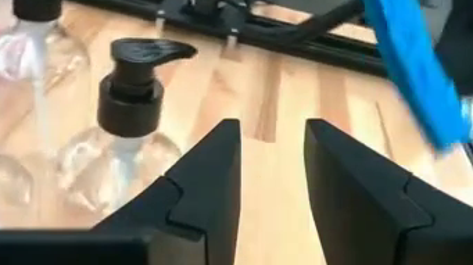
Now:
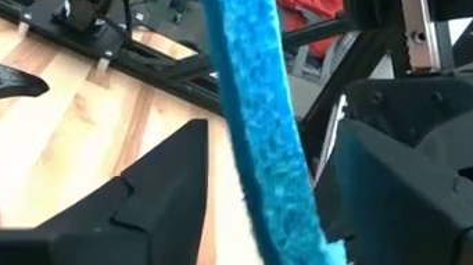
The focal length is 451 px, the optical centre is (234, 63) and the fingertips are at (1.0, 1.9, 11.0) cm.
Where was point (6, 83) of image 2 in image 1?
[168, 51]
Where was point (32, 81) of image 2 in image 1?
[185, 47]
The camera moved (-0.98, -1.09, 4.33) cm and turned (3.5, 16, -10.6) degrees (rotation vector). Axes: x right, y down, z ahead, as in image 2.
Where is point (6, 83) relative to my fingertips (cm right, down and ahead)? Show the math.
Same point in image 1: (168, 51)
Lens distortion: small
Corrected for the turn = (168, 51) rotated by (-3.5, -16, 10.6) degrees = (32, 53)
Shift in y = 53 - 83 = -30 px
Pixels from centre = 53 - 63 = -10 px
Depth = (focal length * move down - pixels from centre * move ahead) / shift = (451 * (-1.09) - (-10) * 4.33) / (-30) = (-491.59 - (-43.3)) / (-30) = -448.29 / (-30) = 14.9 cm
Right of the camera = (x - centre x) * depth / focal length = (6 - 234) * 14.9 / 451 = -7.5 cm
Down from the camera = (y - centre y) * depth / focal length = (83 - 63) * 14.9 / 451 = 0.7 cm
Offset = (right, down, depth) - fingertips = (-7.5, 0.7, 14.9) - (1.0, 1.9, 11.0) = (-8.5, -1.2, 3.9) cm
Between the fingers? no
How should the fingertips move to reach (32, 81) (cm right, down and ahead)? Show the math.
Same point in image 1: (185, 47)
Lens distortion: small
Corrected for the turn = (185, 47) rotated by (-3.5, -16, 10.6) degrees = (52, 53)
Shift in y = 53 - 81 = -28 px
Pixels from centre = 53 - 63 = -10 px
Depth = (focal length * move down - pixels from centre * move ahead) / shift = (451 * (-1.09) - (-10) * 4.33) / (-28) = (-491.59 - (-43.3)) / (-28) = -448.29 / (-28) = 16.0 cm
Right of the camera = (x - centre x) * depth / focal length = (32 - 234) * 16.0 / 451 = -7.2 cm
Down from the camera = (y - centre y) * depth / focal length = (81 - 63) * 16.0 / 451 = 0.6 cm
Offset = (right, down, depth) - fingertips = (-7.2, 0.6, 16.0) - (1.0, 1.9, 11.0) = (-8.2, -1.3, 5.0) cm
Between the fingers? no
